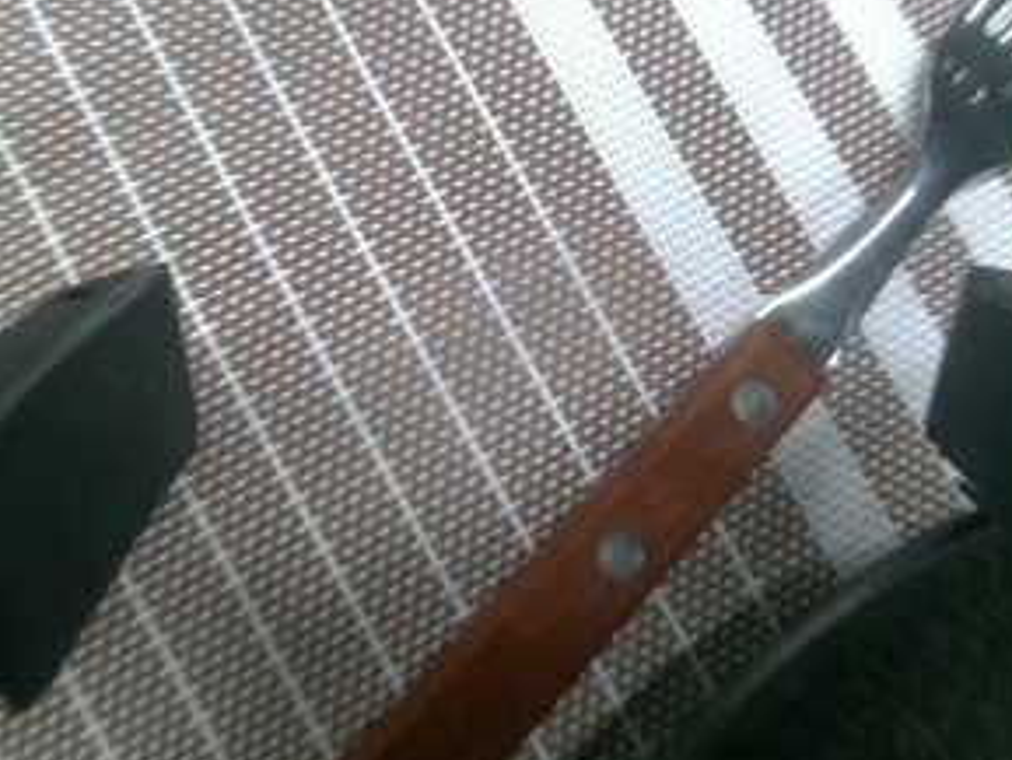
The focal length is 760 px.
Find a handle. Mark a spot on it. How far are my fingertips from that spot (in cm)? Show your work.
Where the fingertips would meet: at (548, 331), depth ≈ 10.8 cm
Handle: at (506, 670), depth ≈ 8.4 cm
Forward = object depth − fingertip depth = 8.4 − 10.8 = -2.4 cm
Right of the fingertips ≈ -0.6 cm
Down from the fingertips ≈ 3.8 cm
Distance = √(forward² + right² + down²) = √((-2.4)² + (-0.6)² + 3.8²) = 4.5 cm
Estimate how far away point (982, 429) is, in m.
0.08
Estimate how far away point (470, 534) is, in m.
0.11
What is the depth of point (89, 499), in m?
0.07
